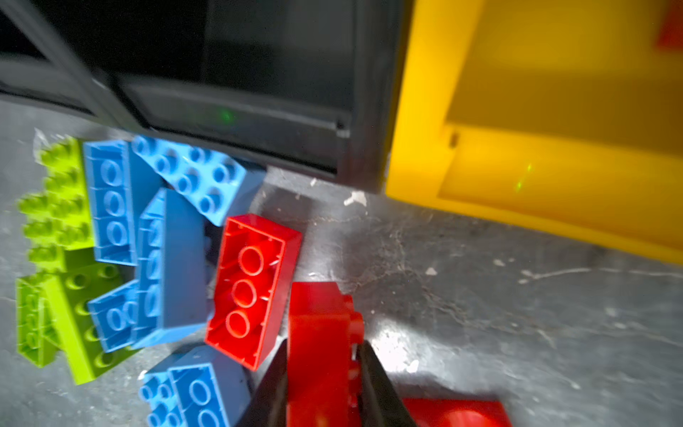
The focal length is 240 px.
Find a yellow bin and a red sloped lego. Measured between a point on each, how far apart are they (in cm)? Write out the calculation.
Yellow bin: pixel (577, 59), depth ≈ 8.3 cm
Red sloped lego: pixel (326, 325), depth ≈ 7.1 cm
Gap across the image ≈ 11.9 cm
Depth gap = 8.3 - 7.1 = 1.2 cm
Distance = √(gap across the image² + depth gap²) = √(11.9² + 1.2²) = 12.0 cm
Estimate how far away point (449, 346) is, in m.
0.11
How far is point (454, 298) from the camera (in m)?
0.11
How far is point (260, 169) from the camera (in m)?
0.12
